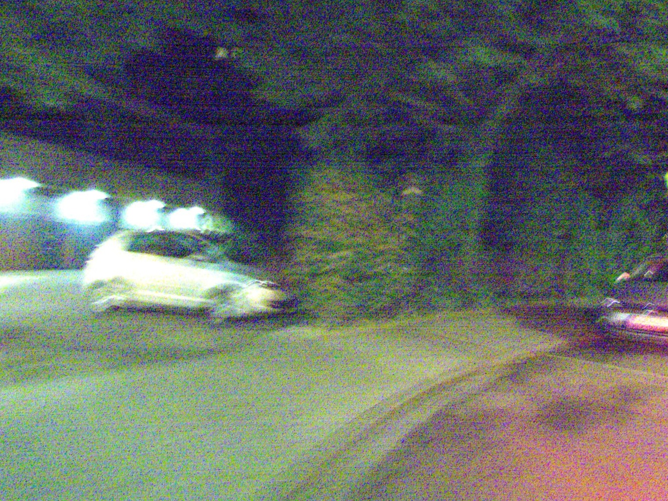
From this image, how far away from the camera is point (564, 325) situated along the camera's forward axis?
8.45 metres

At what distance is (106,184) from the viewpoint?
16.0 m

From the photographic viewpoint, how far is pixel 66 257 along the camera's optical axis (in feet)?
51.7

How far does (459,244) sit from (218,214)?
14.3 m

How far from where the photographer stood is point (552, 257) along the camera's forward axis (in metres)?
11.4

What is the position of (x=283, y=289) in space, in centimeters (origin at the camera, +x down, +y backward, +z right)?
(65, -857, -86)

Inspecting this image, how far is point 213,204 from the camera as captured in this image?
21.0 meters

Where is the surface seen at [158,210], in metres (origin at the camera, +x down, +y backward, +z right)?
(-1.52, -19.38, -6.79)

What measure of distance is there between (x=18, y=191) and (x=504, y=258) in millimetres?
13418

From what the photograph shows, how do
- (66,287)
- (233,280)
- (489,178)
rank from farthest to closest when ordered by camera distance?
(66,287) > (489,178) > (233,280)

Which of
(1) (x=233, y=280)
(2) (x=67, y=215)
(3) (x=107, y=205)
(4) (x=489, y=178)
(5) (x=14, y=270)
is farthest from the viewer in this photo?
(3) (x=107, y=205)

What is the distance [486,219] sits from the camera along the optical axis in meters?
11.0

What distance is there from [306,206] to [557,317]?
215 inches

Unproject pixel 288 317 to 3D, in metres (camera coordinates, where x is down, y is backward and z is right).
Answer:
(1.18, -9.05, -0.82)

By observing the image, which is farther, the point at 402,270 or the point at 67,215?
the point at 67,215

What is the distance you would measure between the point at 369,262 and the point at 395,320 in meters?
1.17

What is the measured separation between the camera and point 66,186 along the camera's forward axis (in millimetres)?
14705

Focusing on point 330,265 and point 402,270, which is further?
point 402,270

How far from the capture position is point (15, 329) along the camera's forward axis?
7623 mm

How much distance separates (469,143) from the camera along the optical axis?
33.6 feet

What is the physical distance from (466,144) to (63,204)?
12492 mm

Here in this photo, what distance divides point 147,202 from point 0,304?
28.5 feet

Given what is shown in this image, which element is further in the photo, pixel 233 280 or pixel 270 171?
pixel 270 171
